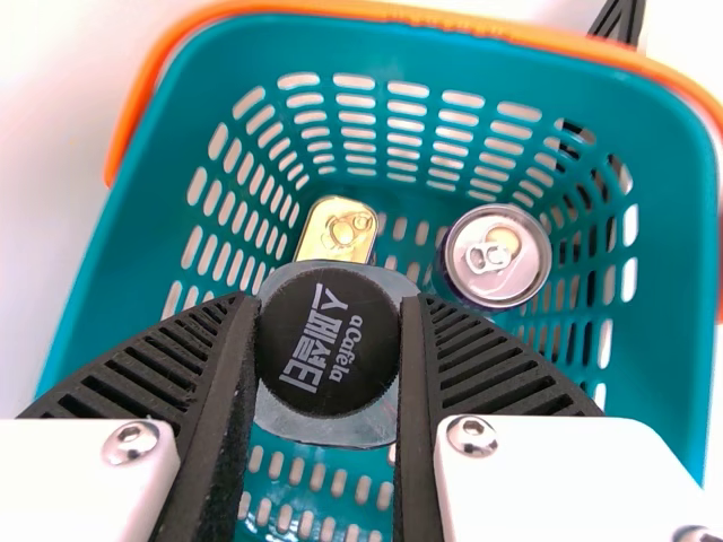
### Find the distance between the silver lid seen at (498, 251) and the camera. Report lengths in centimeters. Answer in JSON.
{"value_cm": 23.0}

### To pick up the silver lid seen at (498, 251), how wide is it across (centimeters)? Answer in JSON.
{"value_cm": 5.5}

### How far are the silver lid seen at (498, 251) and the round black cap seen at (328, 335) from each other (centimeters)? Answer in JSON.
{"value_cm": 14.4}

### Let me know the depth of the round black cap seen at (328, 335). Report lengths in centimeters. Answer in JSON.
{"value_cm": 11.3}

